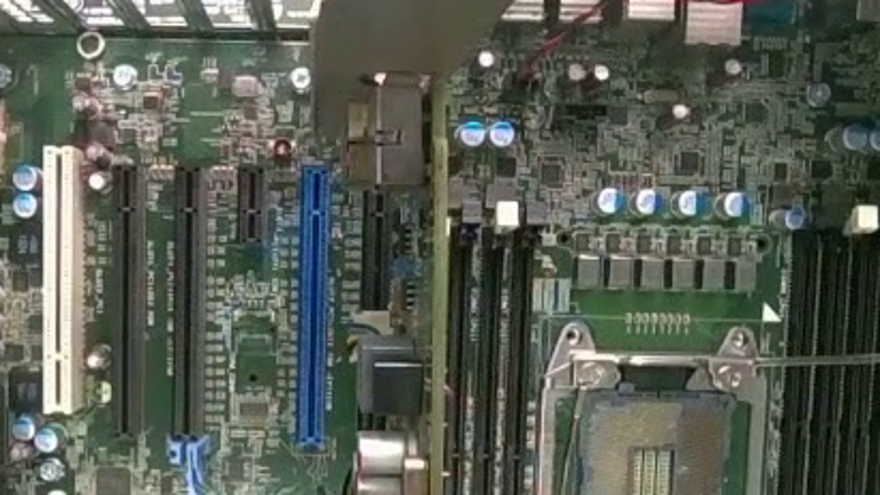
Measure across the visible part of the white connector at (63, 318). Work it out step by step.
True size ≈ 8.4 cm
Endpoints: (63, 148), (63, 412)
Size in pixels = 412 - 148 = 264 px
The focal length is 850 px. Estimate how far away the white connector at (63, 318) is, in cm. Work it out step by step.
Distance from the camera = focal length × true size / size in pixels = 850 × 8.4 / 264 = 27.0 cm
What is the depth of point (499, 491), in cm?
28.5
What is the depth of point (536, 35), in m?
0.27
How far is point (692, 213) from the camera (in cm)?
27.1
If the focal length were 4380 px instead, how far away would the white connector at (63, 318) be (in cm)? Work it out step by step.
Distance from the camera = focal length × true size / size in pixels = 4380 × 8.4 / 264 = 139.4 cm
